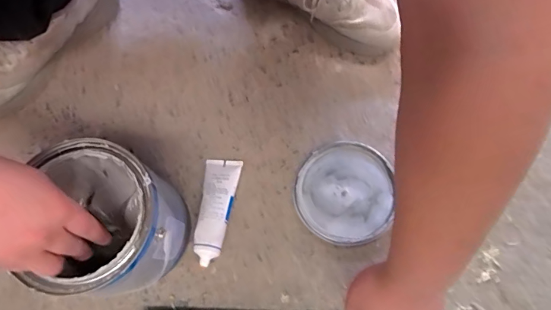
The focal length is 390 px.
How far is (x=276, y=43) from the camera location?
0.614 metres

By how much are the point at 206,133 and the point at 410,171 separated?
1.233ft

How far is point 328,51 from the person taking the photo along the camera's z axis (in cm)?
61.2

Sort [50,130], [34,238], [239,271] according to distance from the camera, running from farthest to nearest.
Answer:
[50,130] > [239,271] > [34,238]

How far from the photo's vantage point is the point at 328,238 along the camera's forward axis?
529 mm

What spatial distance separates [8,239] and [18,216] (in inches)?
0.75

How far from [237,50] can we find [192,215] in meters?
0.264

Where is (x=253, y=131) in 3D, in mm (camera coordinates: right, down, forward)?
(-32, -35, 579)

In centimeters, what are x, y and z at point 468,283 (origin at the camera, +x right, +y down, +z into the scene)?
(25.8, 17.1, 51.8)

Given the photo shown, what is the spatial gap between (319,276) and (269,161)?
0.572ft

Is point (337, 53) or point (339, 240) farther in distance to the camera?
point (337, 53)

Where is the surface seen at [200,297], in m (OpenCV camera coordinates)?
(-0.099, 0.188, 0.514)

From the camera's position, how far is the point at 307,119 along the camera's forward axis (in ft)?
1.909

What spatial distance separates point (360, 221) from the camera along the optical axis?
0.524m

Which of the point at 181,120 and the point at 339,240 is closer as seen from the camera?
the point at 339,240

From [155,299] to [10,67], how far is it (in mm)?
382

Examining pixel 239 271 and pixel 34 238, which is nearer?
pixel 34 238

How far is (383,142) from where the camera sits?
56.7 cm

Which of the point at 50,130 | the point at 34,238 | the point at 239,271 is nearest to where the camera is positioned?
the point at 34,238

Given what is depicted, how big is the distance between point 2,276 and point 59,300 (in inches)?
3.41

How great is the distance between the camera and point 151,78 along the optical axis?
0.605 m

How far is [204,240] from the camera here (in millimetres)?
499

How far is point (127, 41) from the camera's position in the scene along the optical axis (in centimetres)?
62.5
